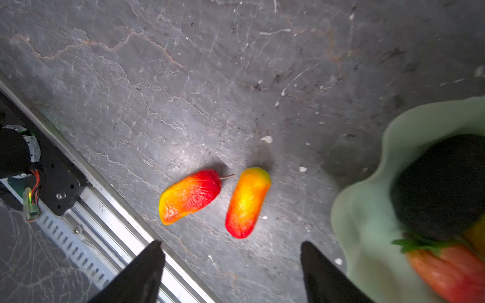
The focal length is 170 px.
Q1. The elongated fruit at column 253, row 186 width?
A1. 0.032 m

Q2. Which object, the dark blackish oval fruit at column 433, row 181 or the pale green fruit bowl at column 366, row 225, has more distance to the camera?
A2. the pale green fruit bowl

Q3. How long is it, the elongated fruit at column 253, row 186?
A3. 0.075 m

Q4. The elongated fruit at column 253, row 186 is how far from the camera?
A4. 0.174 m

